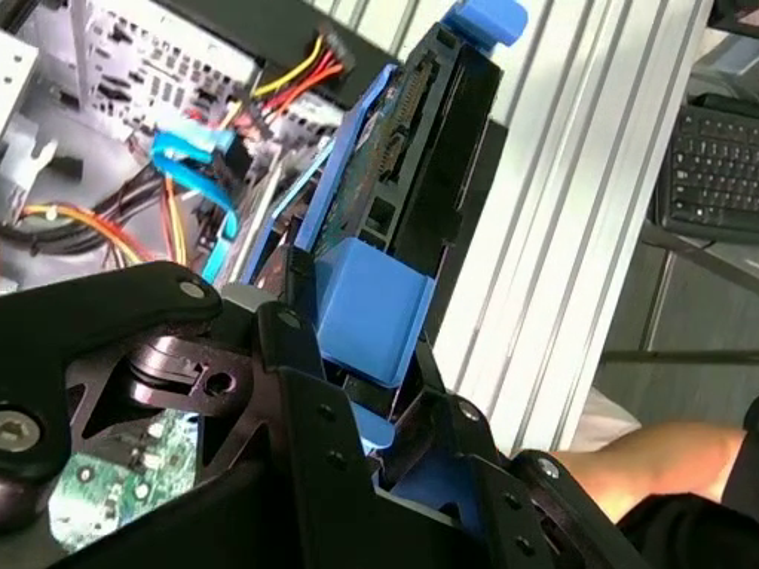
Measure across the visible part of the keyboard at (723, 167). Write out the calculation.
Actual size ~ 15.9 cm
Endpoints: (718, 241), (727, 111)
Size in the image = sqrt((727 - 718)**2 + (241 - 111)**2) = 130 px
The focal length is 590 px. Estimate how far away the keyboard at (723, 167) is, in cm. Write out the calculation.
Distance from the camera = focal length * actual size / size in the image = 590 * 15.9 / 130 = 72.2 cm
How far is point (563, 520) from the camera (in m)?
0.109
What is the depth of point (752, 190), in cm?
73.5
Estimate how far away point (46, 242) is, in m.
0.349
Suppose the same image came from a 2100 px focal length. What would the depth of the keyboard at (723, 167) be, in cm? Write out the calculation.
Distance from the camera = focal length * actual size / size in the image = 2100 * 15.9 / 130 = 256.8 cm
